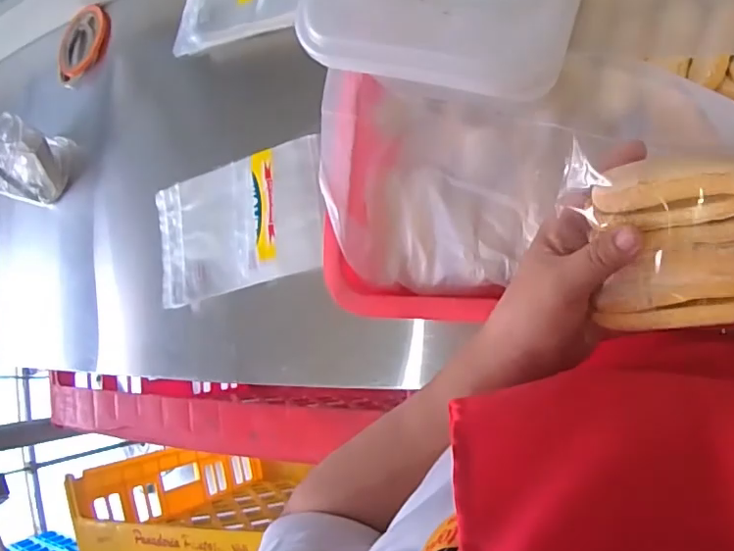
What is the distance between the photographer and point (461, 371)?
341 mm

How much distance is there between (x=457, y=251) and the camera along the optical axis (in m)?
0.430

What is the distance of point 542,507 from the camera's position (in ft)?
0.692

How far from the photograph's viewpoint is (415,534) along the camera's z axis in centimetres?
24.5

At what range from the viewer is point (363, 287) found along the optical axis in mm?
455

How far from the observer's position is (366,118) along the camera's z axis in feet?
1.503

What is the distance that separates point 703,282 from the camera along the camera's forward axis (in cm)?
27.6

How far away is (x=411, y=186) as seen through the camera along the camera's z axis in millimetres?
451
